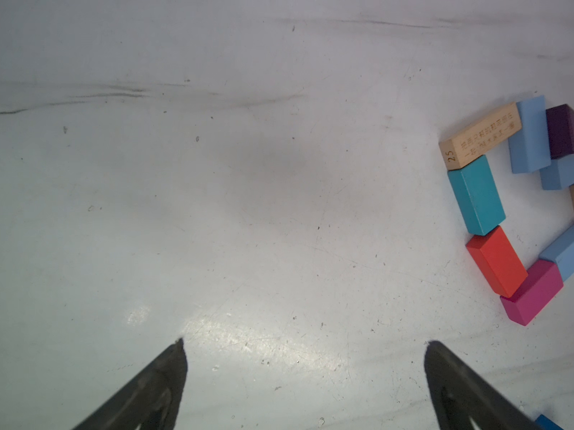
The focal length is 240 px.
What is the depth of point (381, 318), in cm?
20.6
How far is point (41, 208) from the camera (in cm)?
14.0
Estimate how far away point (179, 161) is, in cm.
15.6
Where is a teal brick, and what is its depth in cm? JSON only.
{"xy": [472, 182], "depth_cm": 20.2}
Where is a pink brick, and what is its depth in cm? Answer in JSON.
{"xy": [542, 284], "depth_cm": 23.0}
